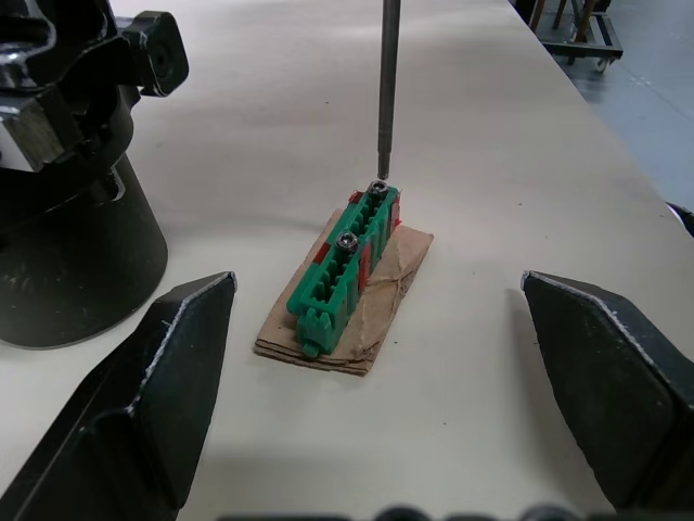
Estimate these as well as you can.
Operator: Depth to the tan-and-green block at column 349, row 286, please. Reply in plain English.
Robot: The depth at the tan-and-green block at column 349, row 286 is 9.4 centimeters.
Operator: How far is point column 282, row 368 from me, looking through this camera? Reply in plain English.
Robot: Point column 282, row 368 has a depth from the camera of 9.5 centimeters.
Operator: point column 455, row 339 further from lens than point column 605, row 181
Robot: No
Operator: Between point column 532, row 267 and point column 486, row 172, which is further from where the shot was taken? Reply in plain English.
Robot: Given point column 486, row 172 and point column 532, row 267, the farther one from the lens is point column 486, row 172.
Operator: Can you measure the tan-and-green block at column 349, row 286 to point column 64, row 408? Reply in plain English.
Robot: The vector from the tan-and-green block at column 349, row 286 to point column 64, row 408 has a length of 5.5 centimeters.
